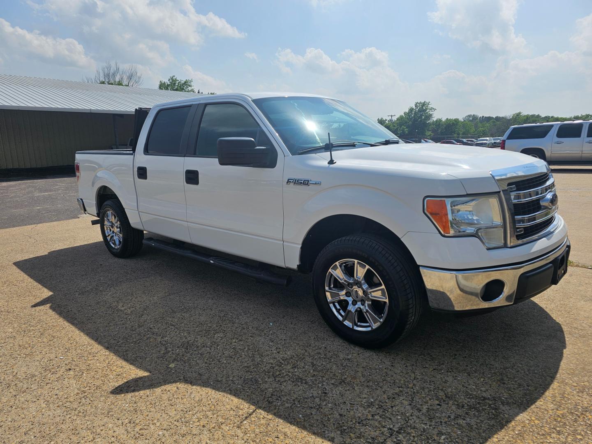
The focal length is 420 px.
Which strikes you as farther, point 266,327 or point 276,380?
point 266,327

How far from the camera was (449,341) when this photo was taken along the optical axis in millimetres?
3260

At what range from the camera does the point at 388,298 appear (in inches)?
115

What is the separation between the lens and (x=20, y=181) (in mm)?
16969

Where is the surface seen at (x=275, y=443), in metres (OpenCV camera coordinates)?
(-0.11, 1.17, 2.25)

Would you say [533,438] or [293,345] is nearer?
[533,438]

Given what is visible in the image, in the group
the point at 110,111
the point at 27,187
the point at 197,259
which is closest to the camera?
the point at 197,259

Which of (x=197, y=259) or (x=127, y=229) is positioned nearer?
(x=197, y=259)

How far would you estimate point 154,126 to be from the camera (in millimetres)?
4934

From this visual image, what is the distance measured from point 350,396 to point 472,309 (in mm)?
959

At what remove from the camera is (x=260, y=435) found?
2.31 meters

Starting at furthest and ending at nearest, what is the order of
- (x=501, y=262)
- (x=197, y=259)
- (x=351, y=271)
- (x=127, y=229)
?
(x=127, y=229) → (x=197, y=259) → (x=351, y=271) → (x=501, y=262)

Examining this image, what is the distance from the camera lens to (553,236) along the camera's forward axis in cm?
305

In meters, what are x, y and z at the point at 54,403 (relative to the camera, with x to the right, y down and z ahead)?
(-1.49, 1.13, 2.63)

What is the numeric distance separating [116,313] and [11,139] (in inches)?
807

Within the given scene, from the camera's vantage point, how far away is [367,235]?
308 centimetres

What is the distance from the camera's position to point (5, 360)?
10.4 feet

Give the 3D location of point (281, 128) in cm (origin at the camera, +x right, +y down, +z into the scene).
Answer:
(-12, -81, 368)

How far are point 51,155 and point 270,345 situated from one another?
2257 centimetres

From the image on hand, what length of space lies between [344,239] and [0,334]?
2988 millimetres

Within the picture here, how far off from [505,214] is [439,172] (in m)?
0.49

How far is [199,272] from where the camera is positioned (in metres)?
5.11

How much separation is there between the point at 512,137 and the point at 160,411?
1793 cm
